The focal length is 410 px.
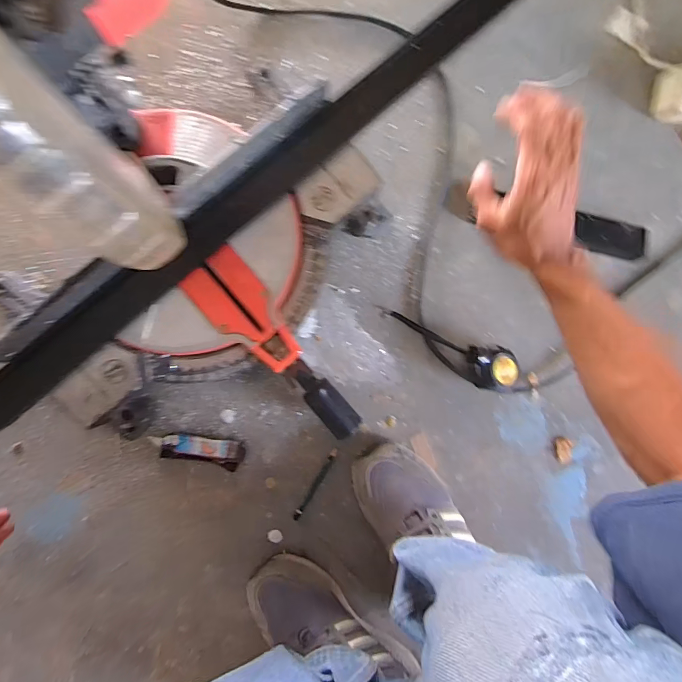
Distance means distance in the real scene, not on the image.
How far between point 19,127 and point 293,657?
55.2 centimetres

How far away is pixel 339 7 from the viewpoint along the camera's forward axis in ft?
1.735

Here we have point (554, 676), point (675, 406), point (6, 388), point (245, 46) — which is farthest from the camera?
point (245, 46)

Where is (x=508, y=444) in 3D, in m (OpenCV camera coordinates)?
(0.235, 0.146, 0.580)

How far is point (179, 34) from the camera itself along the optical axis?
512 mm

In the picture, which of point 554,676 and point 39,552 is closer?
point 554,676

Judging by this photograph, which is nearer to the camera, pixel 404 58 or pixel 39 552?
pixel 404 58

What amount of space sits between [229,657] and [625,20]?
103.4cm

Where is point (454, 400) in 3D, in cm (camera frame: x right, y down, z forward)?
(15.7, 8.2, 56.9)

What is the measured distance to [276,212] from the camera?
463 millimetres

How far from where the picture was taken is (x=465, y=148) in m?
0.555

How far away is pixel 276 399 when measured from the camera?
1.806 feet

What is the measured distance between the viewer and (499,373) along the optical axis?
0.534 m

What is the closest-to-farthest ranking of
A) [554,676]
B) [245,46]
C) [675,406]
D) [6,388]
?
[554,676], [675,406], [6,388], [245,46]

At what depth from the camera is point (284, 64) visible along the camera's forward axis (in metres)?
0.521

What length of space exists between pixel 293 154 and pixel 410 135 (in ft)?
0.621

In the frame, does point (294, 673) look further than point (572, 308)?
Yes

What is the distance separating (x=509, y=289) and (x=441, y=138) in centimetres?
22.3

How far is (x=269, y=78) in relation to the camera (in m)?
0.516

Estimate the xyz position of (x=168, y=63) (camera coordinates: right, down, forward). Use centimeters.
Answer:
(-21.7, -34.9, 51.8)

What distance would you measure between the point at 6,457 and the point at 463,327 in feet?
2.016

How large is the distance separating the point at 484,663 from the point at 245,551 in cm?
45.6

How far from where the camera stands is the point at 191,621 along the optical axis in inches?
21.58
